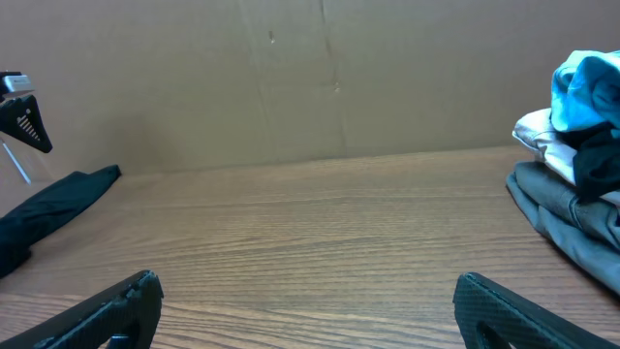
Verify: the spot at [209, 199] has smaller depth from the camera than the spot at [78, 184]. Write 1 for yes and 0 for no.
Answer:
1
Is the spot at [431, 216] less than 65 cm from the camera? Write 1 for yes and 0 for no.
Answer:
1
What's the range from the camera to the plain brown wall @ [194, 87]? Report lengths in cm.
Answer:
64.6 cm
